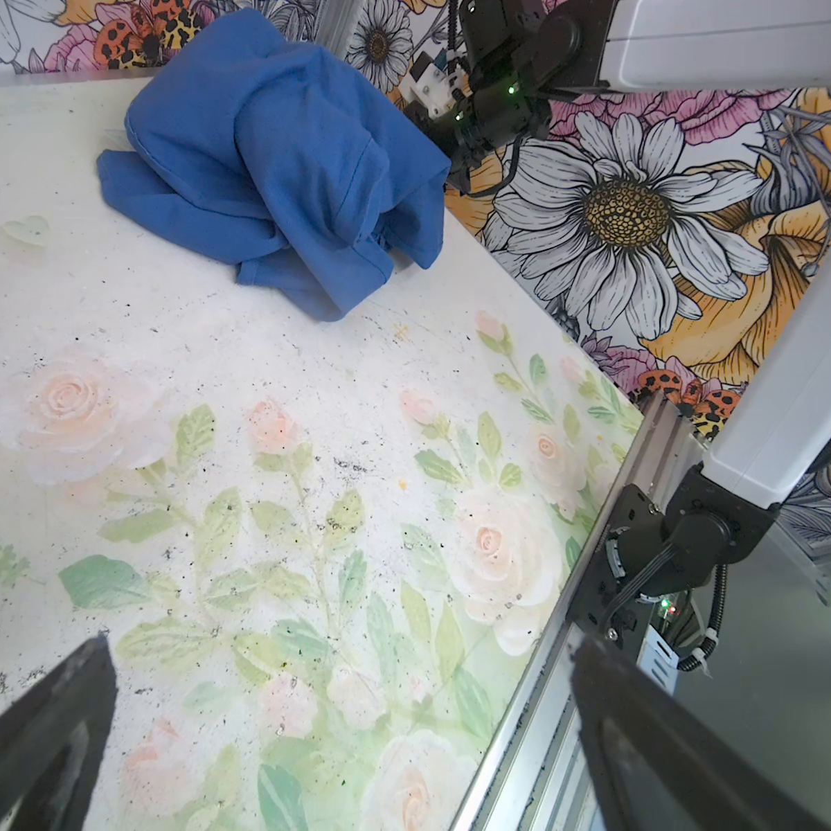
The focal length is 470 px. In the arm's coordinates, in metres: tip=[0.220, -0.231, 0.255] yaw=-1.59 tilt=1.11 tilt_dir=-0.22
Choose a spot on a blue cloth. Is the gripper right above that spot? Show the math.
Blue cloth: pixel (282, 171)
Going straight down, the gripper lands at: (191, 724)
Error right in the picture ~ -0.002 m
Error up in the picture ~ 0.386 m
Picture right, in the arm's axes = (cos(yaw), sin(yaw)) = (cos(-1.59), sin(-1.59)) = (-0.019, -1.000)
Picture up, in the arm's axes = (-sin(yaw), cos(yaw)) = (1.000, -0.019)
Move = error right * picture right + error up * picture up = -0.002 * (-0.019, -1.000) + 0.386 * (1.000, -0.019) = (0.386, -0.005) m
Goal = tip + move = (0.220, -0.231) + (0.386, -0.005) = (0.606, -0.236) m
Distance to move = sqrt(0.386**2 + (-0.005)**2) = 0.386 m
Lined up (within 0.02 m)? 0.386 >= 0.02, so no
